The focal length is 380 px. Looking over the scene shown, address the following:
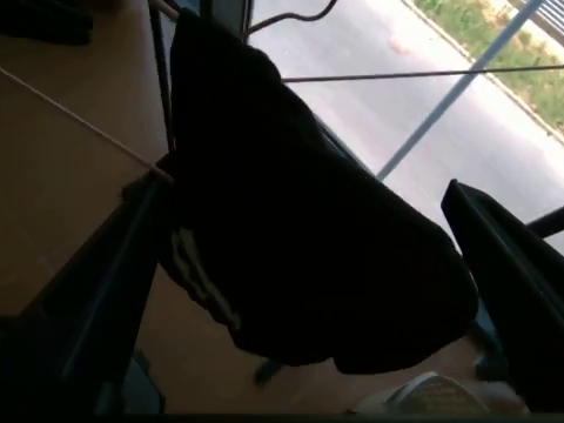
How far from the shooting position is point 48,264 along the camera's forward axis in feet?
3.691

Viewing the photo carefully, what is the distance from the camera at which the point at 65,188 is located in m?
1.229

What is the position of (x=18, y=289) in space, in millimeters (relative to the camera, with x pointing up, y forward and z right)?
(-227, 1081, -766)

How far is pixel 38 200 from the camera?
119.7 cm

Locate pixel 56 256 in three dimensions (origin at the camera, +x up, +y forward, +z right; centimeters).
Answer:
(-13.8, 114.0, -68.6)

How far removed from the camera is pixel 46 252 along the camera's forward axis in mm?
1139

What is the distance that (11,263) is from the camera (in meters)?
1.106

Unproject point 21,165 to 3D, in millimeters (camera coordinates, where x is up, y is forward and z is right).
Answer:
(153, 1232, -859)

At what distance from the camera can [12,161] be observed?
1231 mm

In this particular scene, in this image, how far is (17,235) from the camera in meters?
1.142

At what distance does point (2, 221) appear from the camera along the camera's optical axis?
1.151 meters

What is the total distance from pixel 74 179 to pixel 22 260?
29.8cm

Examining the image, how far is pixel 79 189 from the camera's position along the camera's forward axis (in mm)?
1236
